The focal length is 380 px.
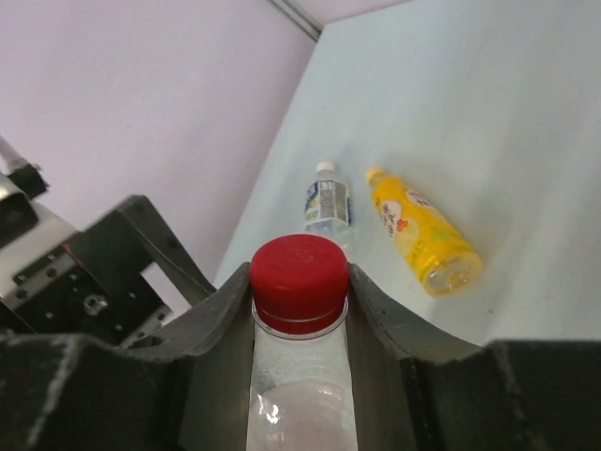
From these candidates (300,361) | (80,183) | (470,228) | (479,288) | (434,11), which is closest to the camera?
(300,361)

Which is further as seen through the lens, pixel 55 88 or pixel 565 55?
pixel 55 88

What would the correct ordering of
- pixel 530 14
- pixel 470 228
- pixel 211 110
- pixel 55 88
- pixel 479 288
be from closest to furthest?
pixel 479 288 < pixel 470 228 < pixel 530 14 < pixel 55 88 < pixel 211 110

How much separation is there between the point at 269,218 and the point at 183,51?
1.243ft

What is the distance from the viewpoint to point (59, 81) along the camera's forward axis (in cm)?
65.5

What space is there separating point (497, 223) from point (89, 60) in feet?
2.345

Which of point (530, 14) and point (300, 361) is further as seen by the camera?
point (530, 14)

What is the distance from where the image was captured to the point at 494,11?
0.524 metres

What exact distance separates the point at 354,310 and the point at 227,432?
1.84 inches

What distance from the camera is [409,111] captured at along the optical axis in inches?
23.03

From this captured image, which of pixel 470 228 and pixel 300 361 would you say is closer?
pixel 300 361

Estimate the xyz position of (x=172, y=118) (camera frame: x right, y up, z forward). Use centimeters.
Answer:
(-26.4, 22.0, 77.8)

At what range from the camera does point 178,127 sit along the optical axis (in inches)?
31.05

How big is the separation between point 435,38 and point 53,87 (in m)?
0.649

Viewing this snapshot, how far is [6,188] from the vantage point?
8.48 inches

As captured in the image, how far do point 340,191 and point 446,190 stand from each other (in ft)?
0.527

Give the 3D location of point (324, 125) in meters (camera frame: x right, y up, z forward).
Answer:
(0.047, 0.196, 0.738)

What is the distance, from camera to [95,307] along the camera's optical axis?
0.263 meters

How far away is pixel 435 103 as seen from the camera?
0.552 meters

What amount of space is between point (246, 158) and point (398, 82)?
1.332 feet

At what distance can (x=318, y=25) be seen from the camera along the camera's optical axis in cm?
87.8

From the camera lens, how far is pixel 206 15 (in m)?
0.763

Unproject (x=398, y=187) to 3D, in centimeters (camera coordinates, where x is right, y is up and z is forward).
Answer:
(12.8, 4.9, 49.0)
